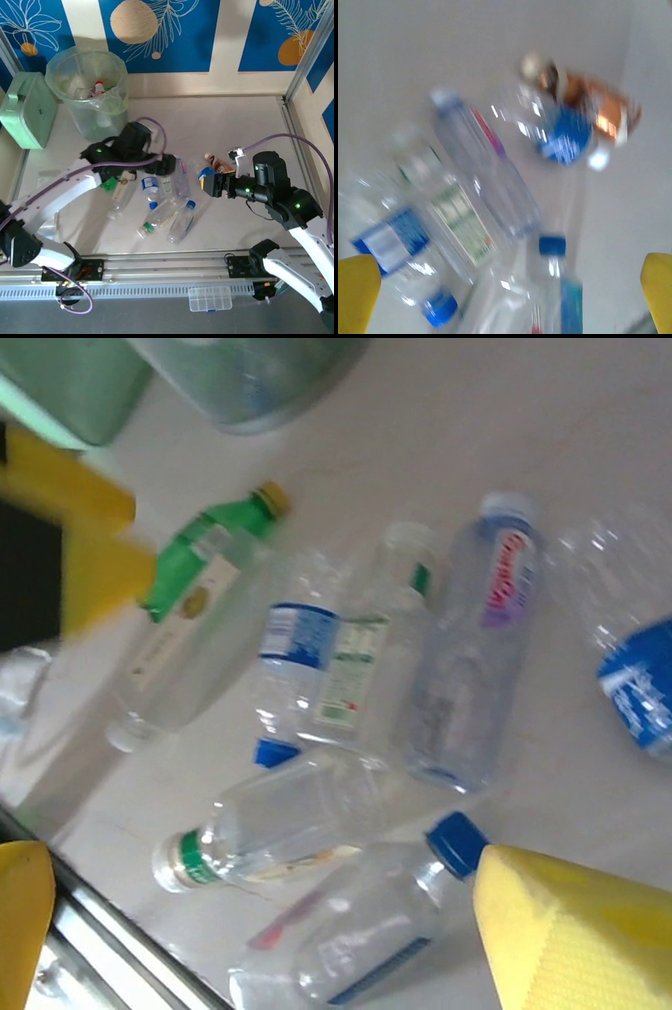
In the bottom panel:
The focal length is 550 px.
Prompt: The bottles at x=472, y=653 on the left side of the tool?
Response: No

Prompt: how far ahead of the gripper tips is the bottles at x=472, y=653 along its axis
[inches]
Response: 8.2 in

